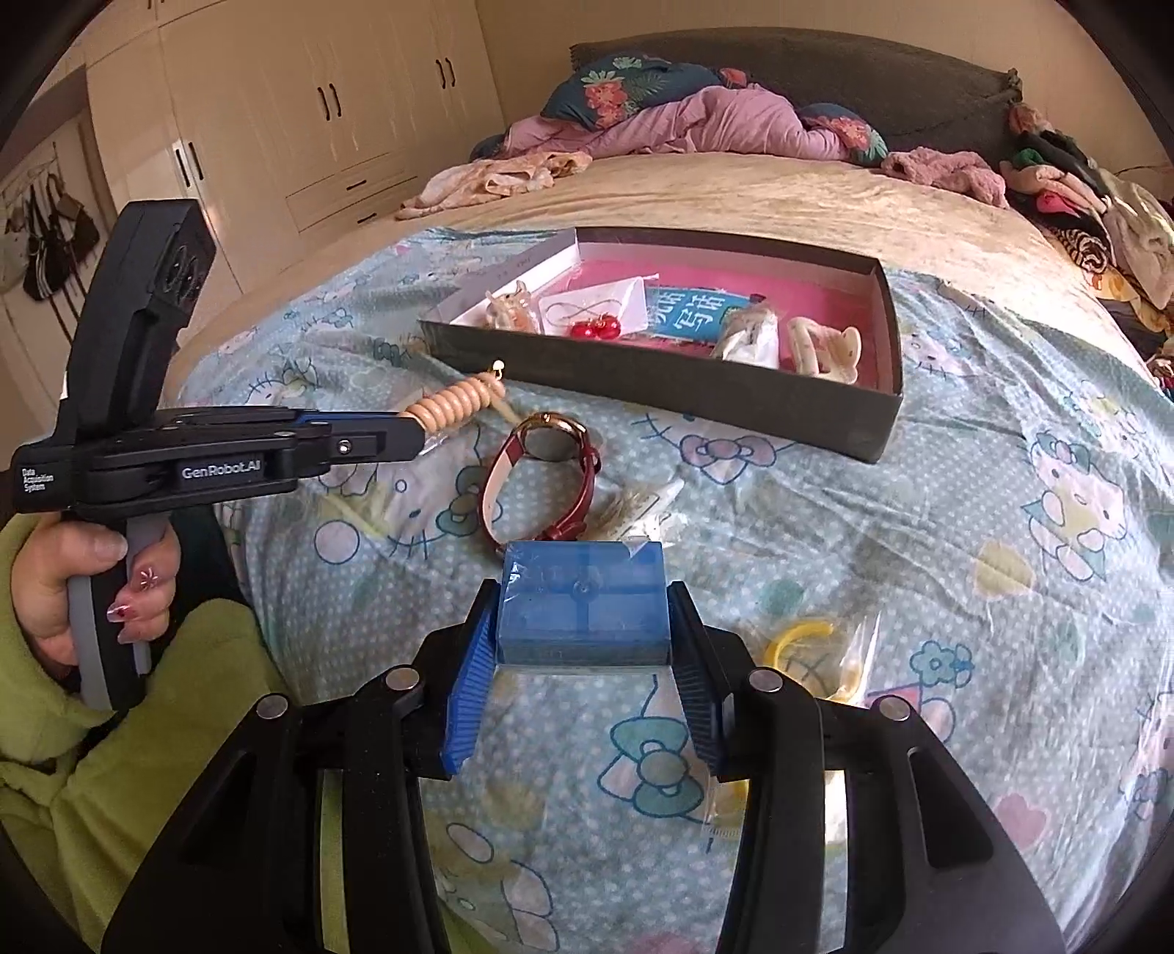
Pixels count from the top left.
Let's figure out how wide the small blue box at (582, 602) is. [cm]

4.1cm.

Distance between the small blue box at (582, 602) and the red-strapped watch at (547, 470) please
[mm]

128mm.

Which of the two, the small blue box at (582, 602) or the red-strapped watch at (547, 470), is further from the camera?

The red-strapped watch.

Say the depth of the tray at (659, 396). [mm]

234mm.

